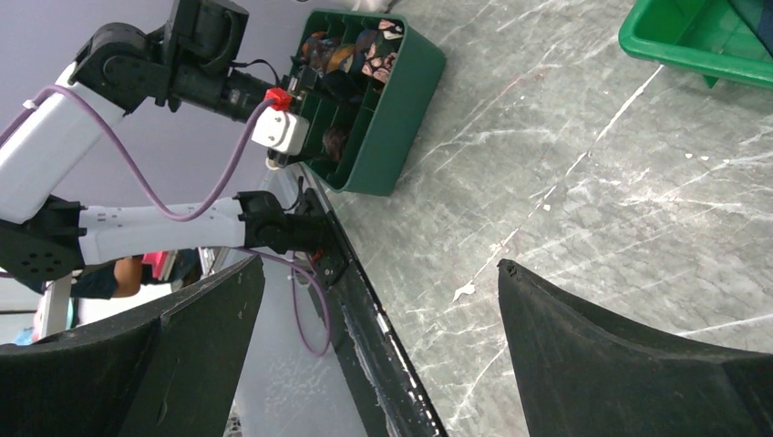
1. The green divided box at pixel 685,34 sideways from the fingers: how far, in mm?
Right 242 mm.
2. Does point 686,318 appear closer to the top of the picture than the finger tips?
No.
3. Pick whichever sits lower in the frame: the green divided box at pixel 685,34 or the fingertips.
The fingertips.
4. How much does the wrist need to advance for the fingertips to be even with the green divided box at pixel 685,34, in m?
0.237 m.
